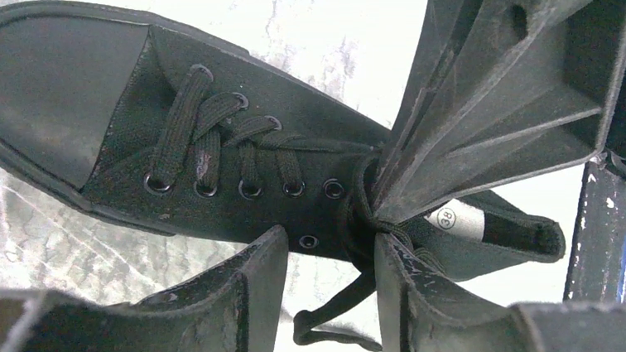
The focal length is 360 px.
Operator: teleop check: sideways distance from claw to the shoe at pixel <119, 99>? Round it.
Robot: With respect to the gripper tips, the lateral displacement of the shoe at pixel <119, 99> is 7 cm left.
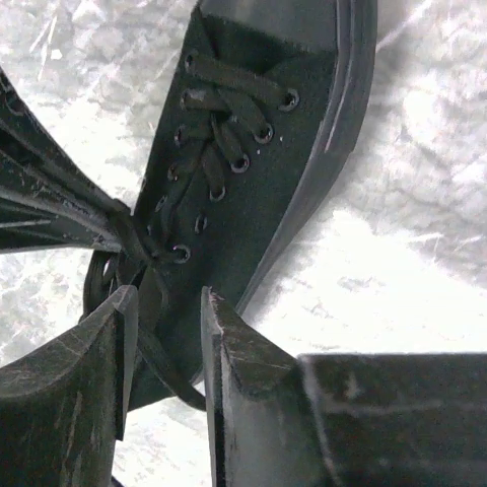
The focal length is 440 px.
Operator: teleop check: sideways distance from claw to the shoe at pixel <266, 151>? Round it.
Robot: With respect to the gripper tips, the lateral displacement of the shoe at pixel <266, 151> is 4 cm right.
